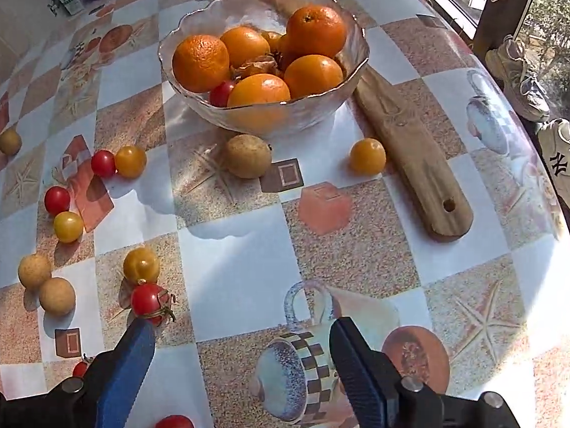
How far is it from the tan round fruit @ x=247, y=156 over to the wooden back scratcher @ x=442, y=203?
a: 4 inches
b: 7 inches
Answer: a
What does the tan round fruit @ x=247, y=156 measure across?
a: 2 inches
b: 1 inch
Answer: b
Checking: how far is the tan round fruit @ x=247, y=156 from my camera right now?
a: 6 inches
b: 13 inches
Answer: a
